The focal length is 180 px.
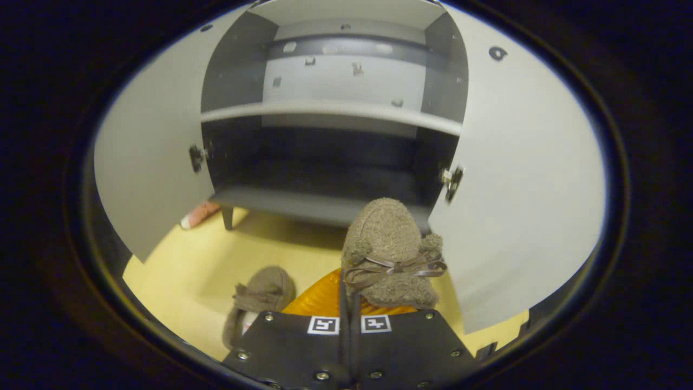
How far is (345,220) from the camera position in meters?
0.276

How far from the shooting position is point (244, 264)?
290mm

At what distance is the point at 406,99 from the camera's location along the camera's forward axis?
0.398m

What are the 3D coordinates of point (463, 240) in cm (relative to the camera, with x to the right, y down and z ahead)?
(14.5, 5.9, 17.9)

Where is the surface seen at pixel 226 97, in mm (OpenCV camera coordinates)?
(-279, -265, 259)

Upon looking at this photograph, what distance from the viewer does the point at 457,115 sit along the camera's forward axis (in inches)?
8.55

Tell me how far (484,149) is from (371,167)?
0.333 meters

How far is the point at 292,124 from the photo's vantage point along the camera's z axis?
442 mm

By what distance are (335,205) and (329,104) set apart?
0.190 meters

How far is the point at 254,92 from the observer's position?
0.359m

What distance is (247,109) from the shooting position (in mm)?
207

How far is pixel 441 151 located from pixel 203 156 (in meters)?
0.441

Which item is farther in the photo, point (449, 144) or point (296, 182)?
point (296, 182)

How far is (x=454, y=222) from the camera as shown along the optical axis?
206 millimetres

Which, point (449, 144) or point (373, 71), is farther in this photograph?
point (373, 71)

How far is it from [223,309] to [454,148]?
50.2cm

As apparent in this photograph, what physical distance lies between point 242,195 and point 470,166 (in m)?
0.389

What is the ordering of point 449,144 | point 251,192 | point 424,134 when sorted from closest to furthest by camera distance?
point 449,144, point 251,192, point 424,134

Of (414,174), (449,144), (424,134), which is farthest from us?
(414,174)

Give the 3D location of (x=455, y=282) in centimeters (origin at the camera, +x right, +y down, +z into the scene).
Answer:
(13.9, 12.2, 16.9)

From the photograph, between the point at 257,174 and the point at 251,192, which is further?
the point at 257,174

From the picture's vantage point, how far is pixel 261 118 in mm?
424

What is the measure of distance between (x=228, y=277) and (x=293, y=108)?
365 millimetres
